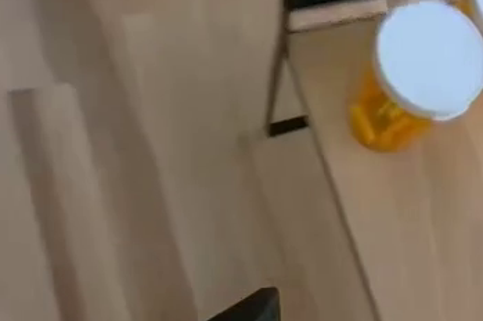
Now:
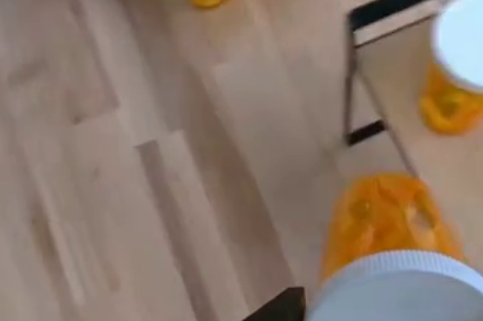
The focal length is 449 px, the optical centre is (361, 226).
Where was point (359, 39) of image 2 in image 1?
[293, 24]
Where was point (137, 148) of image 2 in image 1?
[8, 95]
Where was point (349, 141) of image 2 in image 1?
[269, 132]
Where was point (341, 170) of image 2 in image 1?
[256, 161]
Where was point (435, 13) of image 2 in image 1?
[381, 14]
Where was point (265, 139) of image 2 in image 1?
[173, 111]
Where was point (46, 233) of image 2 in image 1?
out of view
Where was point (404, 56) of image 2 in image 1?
[341, 52]
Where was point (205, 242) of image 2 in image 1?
[83, 220]
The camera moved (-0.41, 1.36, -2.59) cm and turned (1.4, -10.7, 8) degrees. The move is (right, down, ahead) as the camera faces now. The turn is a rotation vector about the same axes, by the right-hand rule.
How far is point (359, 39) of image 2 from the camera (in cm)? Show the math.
Same point in image 1: (293, 24)
Lens distortion: small
With the camera's turn undone = (293, 24) rotated by (-1.4, 10.7, -8) degrees = (351, 45)
Disparity in x = 351 - 359 = -8 px, too small to triangulate
Depth ≈ 25.3 cm
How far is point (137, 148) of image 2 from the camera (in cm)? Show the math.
Same point in image 1: (8, 95)
Lens distortion: too large to triangulate
Depth ≈ 39.1 cm
